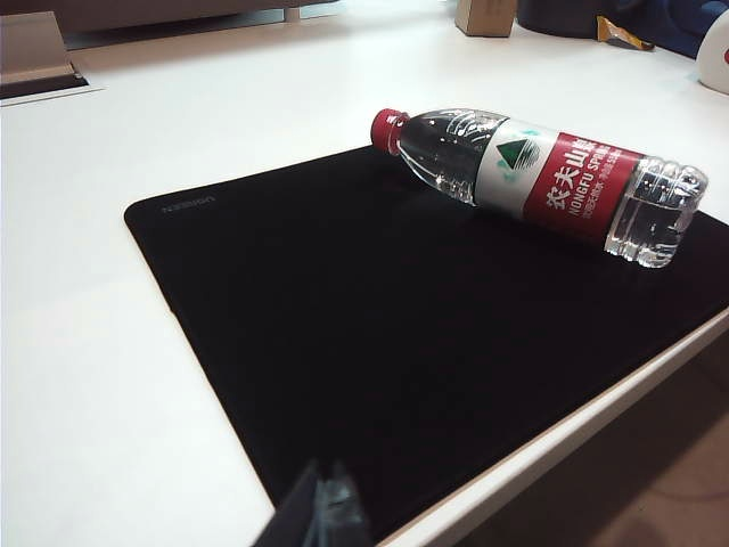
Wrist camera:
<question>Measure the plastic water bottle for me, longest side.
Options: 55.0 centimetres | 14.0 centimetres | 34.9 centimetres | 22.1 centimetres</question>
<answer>22.1 centimetres</answer>
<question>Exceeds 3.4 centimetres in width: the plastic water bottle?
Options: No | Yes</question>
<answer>Yes</answer>
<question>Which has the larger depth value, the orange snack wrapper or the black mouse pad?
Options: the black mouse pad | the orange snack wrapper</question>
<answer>the orange snack wrapper</answer>
